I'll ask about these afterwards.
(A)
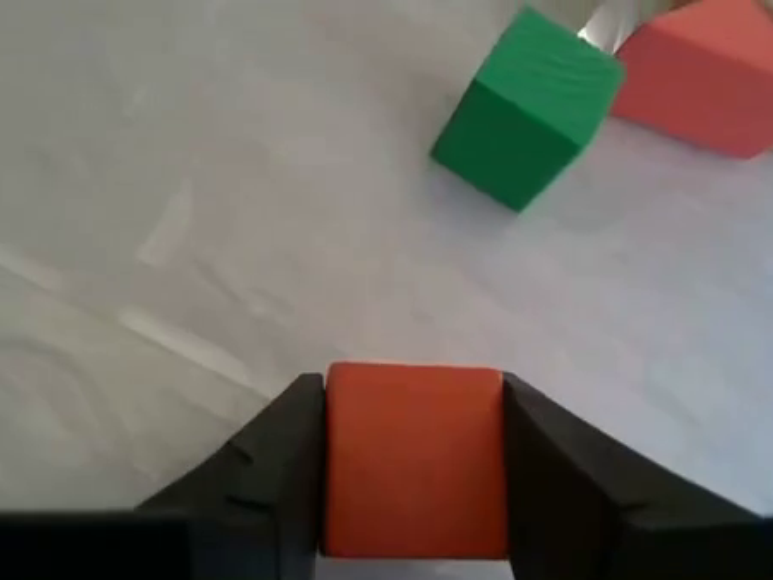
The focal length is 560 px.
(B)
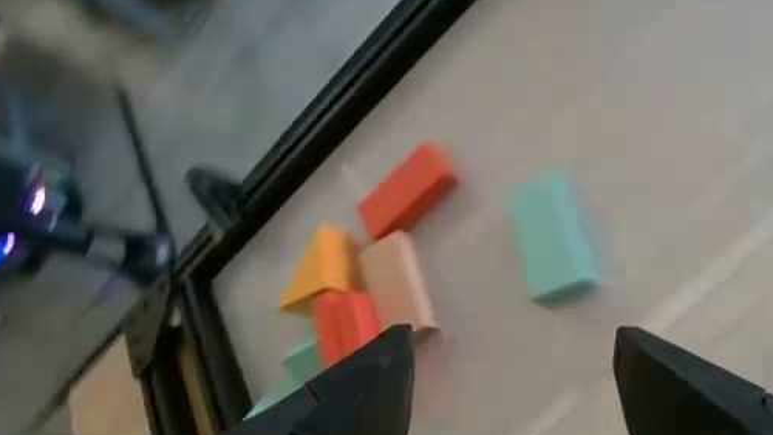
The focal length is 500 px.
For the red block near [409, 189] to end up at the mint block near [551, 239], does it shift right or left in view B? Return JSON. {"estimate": "right"}
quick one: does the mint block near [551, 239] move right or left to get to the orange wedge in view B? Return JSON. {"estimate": "left"}
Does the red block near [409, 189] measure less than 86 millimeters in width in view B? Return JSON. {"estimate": true}
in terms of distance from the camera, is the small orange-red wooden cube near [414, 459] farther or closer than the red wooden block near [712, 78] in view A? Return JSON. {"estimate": "closer"}
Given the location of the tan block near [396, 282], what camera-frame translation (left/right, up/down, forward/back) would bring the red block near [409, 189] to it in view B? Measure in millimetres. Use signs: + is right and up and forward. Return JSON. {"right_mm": -6, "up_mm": -55, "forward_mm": -13}
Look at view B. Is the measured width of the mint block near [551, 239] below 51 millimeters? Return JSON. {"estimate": true}
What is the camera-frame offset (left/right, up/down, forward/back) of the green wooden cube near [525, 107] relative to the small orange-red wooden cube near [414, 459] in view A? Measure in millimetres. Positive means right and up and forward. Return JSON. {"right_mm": 29, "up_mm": 69, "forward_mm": 37}
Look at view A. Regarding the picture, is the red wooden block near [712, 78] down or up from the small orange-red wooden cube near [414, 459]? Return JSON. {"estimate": "up"}
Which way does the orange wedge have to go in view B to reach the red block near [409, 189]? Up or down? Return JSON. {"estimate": "up"}
